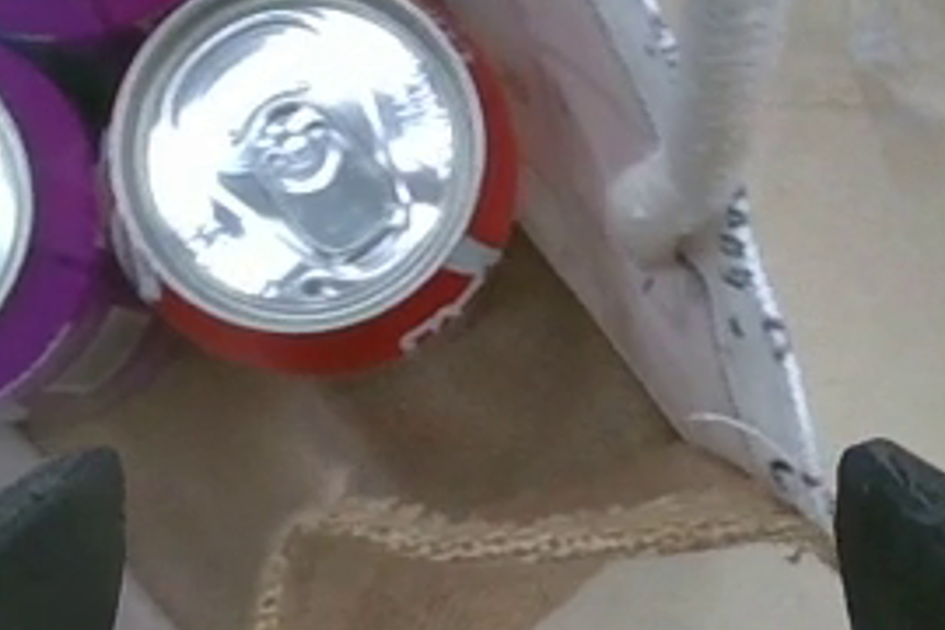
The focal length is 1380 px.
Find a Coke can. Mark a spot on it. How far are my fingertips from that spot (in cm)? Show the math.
Where the fingertips would meet: at (478, 469), depth ≈ 15.0 cm
Coke can: at (313, 155), depth ≈ 20.0 cm
Forward = object depth - fingertip depth = 20.0 - 15.0 = 5.0 cm
Right of the fingertips ≈ -2.4 cm
Down from the fingertips ≈ -4.0 cm
Straight-line distance = sqrt(forward^2 + right^2 + down^2) = sqrt(5.0^2 + (-2.4)^2 + (-4.0)^2) = 6.8 cm
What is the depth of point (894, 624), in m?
0.129
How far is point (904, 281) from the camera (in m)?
0.319
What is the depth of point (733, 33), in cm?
12.1
